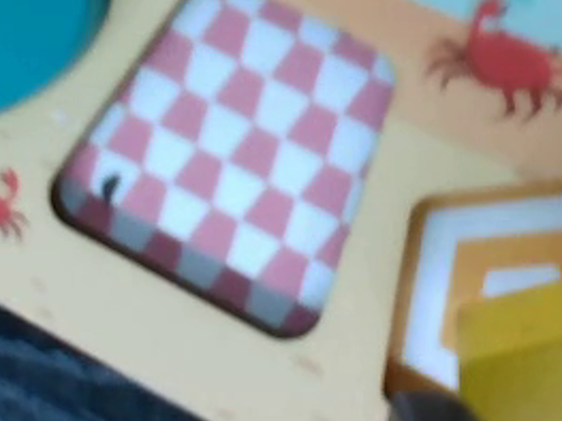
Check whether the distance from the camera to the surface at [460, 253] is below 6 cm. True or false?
False
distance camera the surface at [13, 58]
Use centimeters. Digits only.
10.2
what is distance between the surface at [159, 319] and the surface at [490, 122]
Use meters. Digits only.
0.032
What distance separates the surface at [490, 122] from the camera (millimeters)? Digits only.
103
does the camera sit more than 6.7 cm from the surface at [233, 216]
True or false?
True
